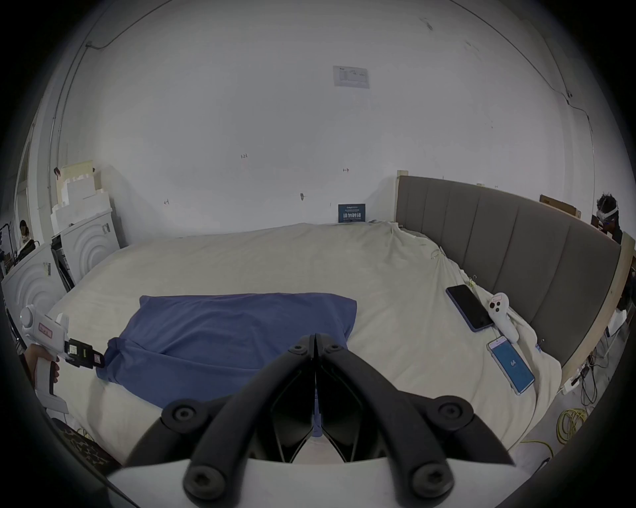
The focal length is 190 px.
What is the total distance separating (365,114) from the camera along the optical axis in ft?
2.992

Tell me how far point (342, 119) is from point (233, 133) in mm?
659

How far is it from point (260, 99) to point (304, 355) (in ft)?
4.176

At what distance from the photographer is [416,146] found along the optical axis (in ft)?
3.277

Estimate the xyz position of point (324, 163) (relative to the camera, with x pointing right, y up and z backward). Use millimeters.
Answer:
(36, 542, -1032)

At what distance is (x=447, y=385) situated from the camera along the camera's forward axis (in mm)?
226

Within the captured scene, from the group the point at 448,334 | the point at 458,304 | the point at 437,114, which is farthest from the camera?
the point at 437,114

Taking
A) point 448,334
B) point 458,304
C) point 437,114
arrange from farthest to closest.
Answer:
1. point 437,114
2. point 458,304
3. point 448,334

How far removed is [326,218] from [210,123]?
982mm

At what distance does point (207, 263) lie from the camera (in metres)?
0.677

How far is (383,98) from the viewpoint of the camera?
86.4 cm

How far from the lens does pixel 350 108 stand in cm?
89.5

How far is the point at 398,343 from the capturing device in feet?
1.086

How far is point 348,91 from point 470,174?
43.37 inches

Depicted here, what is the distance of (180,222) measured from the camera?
108.8 cm

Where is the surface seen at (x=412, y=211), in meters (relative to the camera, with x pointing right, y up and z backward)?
(0.481, 0.219, -0.865)

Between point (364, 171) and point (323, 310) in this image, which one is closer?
point (323, 310)

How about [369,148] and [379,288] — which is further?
[369,148]

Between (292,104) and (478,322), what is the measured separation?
1294 millimetres

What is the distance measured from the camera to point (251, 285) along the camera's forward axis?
1.768ft

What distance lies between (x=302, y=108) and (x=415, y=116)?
28.91 inches

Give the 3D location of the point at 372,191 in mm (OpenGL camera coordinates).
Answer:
(345, 397, -1119)

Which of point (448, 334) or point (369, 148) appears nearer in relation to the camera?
point (448, 334)
